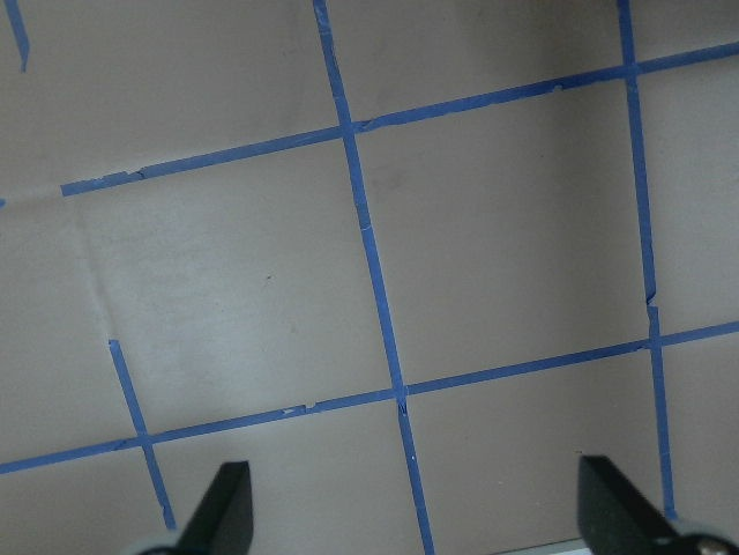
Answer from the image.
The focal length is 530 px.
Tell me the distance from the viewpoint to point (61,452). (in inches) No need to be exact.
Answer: Roughly 20 inches.
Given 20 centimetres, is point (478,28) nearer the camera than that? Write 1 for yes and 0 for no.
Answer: 0
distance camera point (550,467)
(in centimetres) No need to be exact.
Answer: Roughly 52 centimetres.
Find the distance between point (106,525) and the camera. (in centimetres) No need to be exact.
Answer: Roughly 52 centimetres.
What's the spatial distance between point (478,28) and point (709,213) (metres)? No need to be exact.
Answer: Roughly 0.26 metres.
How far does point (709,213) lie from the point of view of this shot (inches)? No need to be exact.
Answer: Roughly 18 inches.
